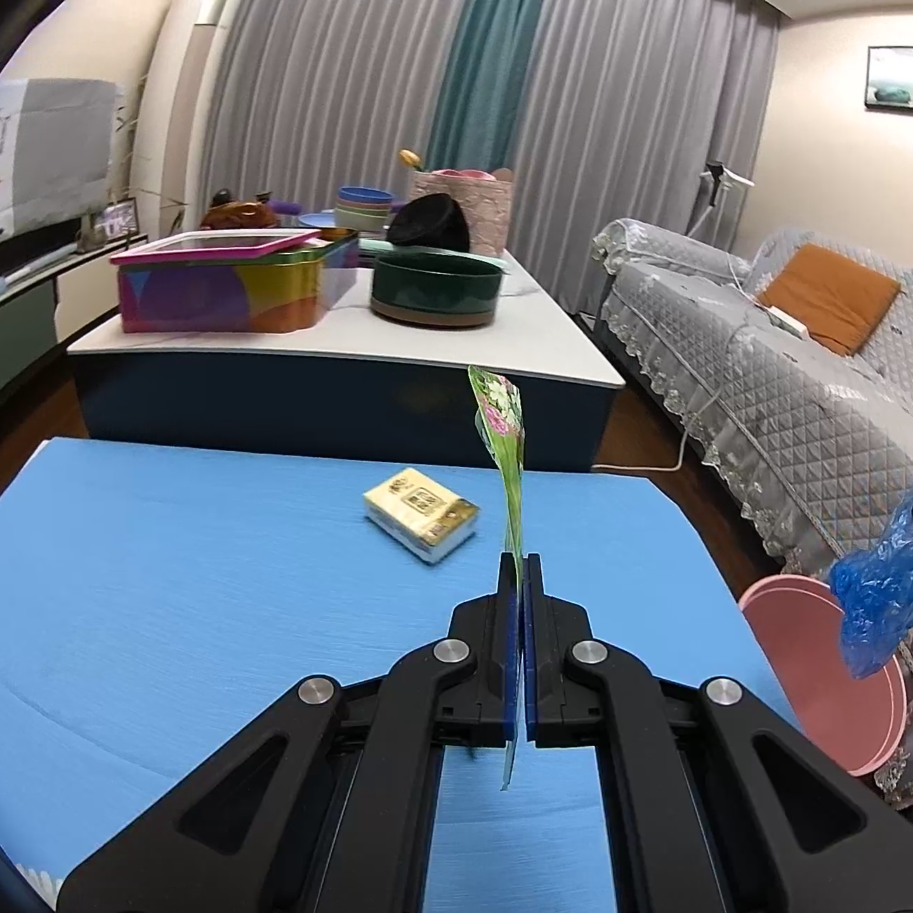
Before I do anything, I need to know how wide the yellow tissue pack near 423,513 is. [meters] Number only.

0.076

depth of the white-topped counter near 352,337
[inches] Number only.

14.0

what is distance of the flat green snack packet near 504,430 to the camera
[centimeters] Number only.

12.0

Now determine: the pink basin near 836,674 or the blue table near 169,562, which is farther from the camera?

pink basin

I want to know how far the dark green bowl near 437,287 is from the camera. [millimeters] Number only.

383

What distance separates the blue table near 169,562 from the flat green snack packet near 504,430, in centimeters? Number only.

28.3

